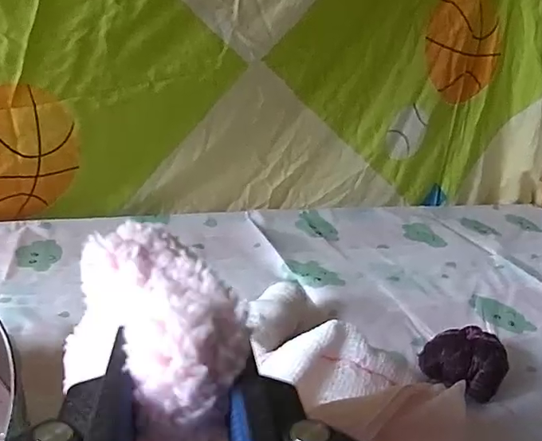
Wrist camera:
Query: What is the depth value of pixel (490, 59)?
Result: About 23.2 inches.
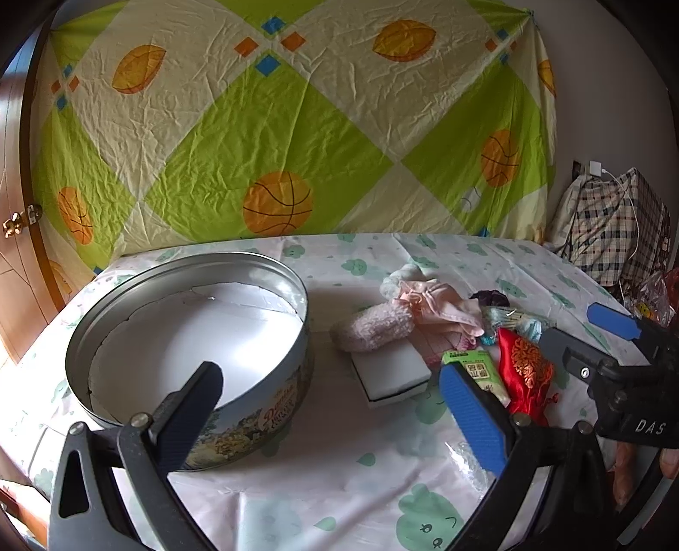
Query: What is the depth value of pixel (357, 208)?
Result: About 21.8 inches.
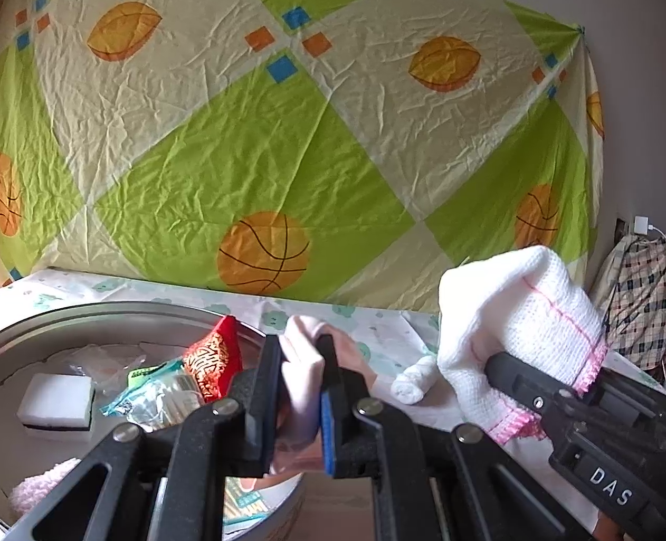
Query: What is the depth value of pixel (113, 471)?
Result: About 1.8 inches.
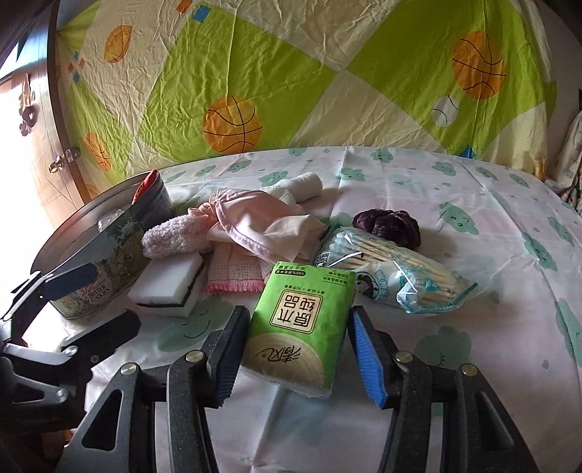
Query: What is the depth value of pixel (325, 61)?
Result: About 13.4 inches.
